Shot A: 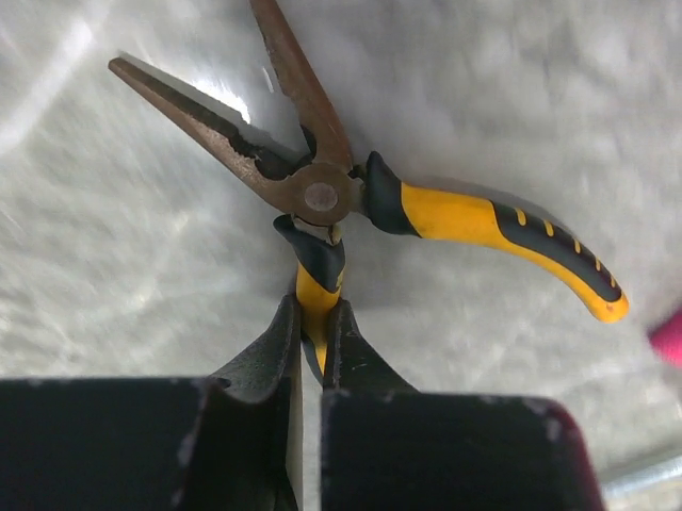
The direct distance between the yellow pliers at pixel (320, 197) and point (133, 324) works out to 95 millimeters.
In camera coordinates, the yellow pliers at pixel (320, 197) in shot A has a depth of 110 millimeters.
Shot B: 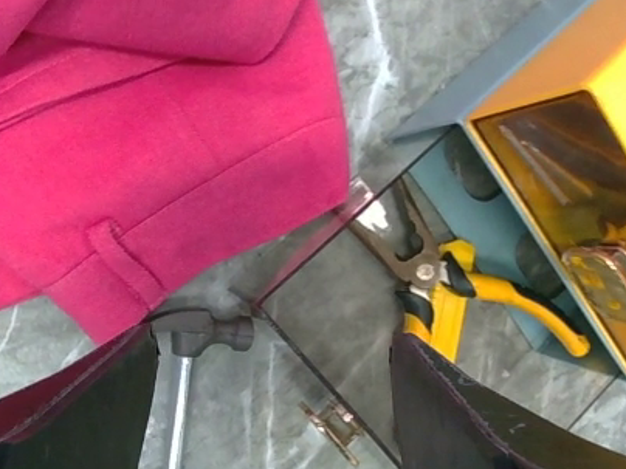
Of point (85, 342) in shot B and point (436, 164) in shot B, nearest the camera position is point (85, 342) in shot B.
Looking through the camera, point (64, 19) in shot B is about 229 millimeters away.
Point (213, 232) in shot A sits 133 millimeters from the camera.
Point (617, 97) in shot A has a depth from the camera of 110 millimeters.
